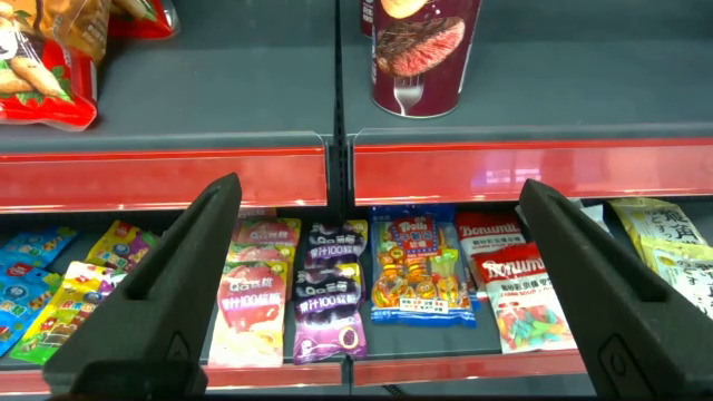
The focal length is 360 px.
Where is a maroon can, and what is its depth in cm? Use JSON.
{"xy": [425, 28], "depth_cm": 20.3}
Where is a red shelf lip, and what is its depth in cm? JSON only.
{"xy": [407, 173], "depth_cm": 23.0}
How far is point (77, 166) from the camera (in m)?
0.23
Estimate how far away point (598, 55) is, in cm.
31.6
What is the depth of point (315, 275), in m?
0.60
